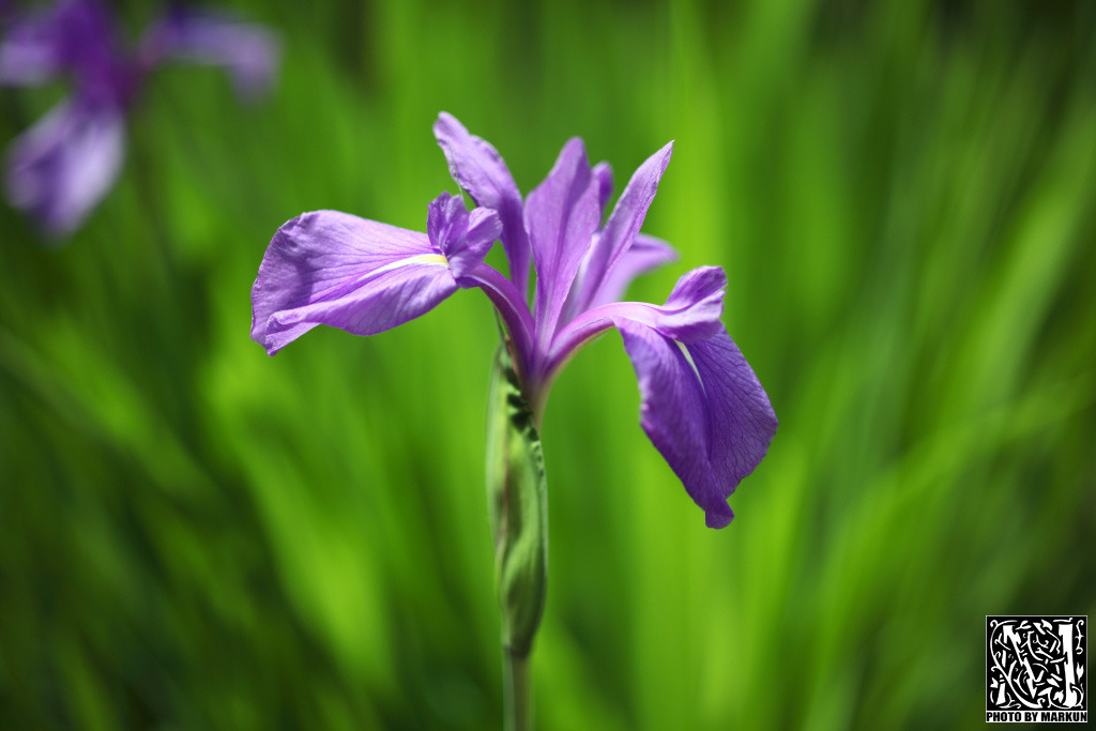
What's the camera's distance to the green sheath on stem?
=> 0.206 m
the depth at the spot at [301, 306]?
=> 0.189 m
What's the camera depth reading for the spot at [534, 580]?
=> 0.205 m
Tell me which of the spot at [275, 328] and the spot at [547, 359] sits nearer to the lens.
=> The spot at [275, 328]
